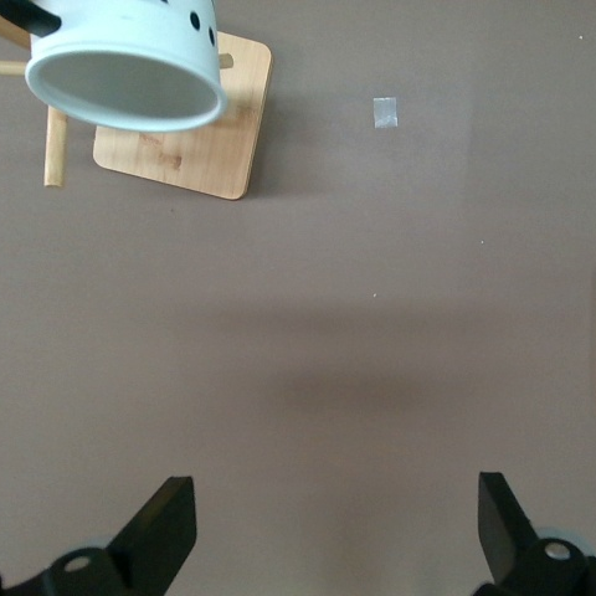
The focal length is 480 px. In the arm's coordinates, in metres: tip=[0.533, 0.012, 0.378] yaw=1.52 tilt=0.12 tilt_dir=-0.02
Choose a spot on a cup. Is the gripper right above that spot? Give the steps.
Cup: pixel (144, 52)
Where the gripper would land: (359, 288)
Offset right in the picture ≈ -0.090 m
Offset up in the picture ≈ 0.164 m
Picture right, in the arm's axes = (cos(yaw), sin(yaw)) = (cos(1.52), sin(1.52)) = (0.051, 0.999)
Picture up, in the arm's axes = (-sin(yaw), cos(yaw)) = (-0.999, 0.051)
Move = offset right × picture right + offset up × picture up = -0.090 × (0.051, 0.999) + 0.164 × (-0.999, 0.051) = (-0.168, -0.082) m
New position = tip + move = (0.533, 0.012) + (-0.168, -0.082) = (0.365, -0.070) m
Distance to move = √((-0.168)² + (-0.082)²) = 0.187 m
Lined up (within 0.02 m)? 0.187 ≥ 0.02, so no
